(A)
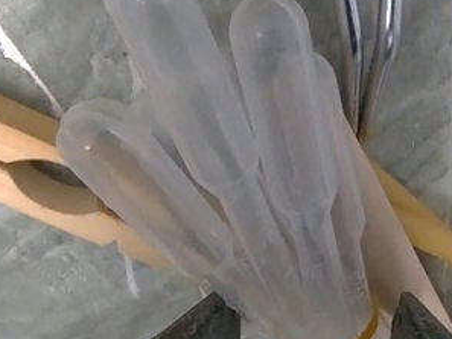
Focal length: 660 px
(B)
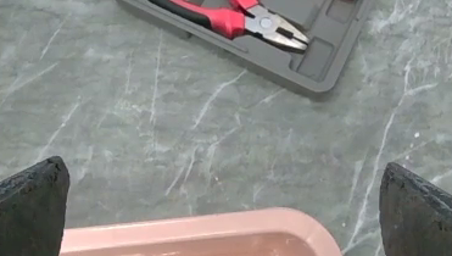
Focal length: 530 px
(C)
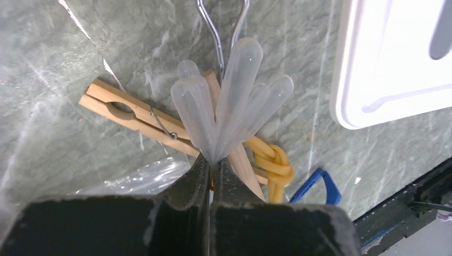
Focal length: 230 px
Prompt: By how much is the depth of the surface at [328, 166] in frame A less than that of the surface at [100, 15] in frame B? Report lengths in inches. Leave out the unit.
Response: 12.7

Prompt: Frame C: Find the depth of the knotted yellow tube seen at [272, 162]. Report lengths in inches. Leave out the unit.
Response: 8.0

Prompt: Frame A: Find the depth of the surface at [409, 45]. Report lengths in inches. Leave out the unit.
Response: 5.8

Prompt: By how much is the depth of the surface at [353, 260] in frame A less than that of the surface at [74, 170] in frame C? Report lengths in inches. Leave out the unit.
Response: 1.3

